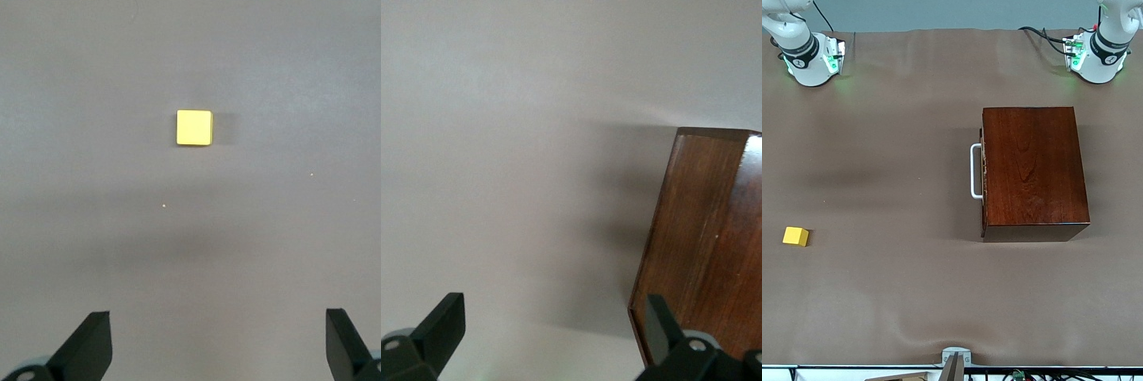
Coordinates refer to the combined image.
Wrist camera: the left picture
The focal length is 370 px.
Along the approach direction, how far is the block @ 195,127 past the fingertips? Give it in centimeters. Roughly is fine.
40 cm
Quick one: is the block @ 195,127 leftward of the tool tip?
yes
